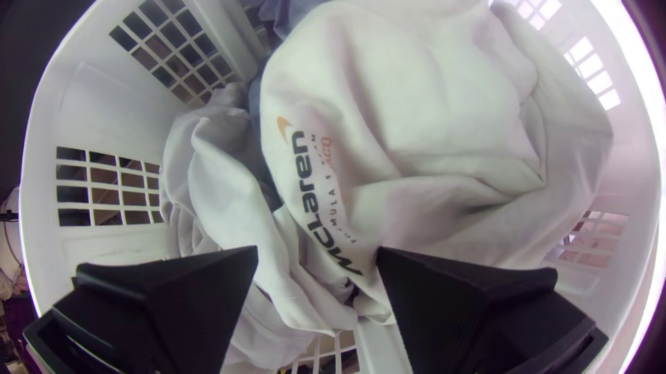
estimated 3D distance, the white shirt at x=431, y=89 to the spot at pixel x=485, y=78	0.030 m
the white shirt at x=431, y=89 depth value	0.098 m
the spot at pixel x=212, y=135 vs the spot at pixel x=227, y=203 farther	The spot at pixel x=212, y=135
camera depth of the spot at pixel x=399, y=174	0.123 m
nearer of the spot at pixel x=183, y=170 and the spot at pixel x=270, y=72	The spot at pixel x=270, y=72
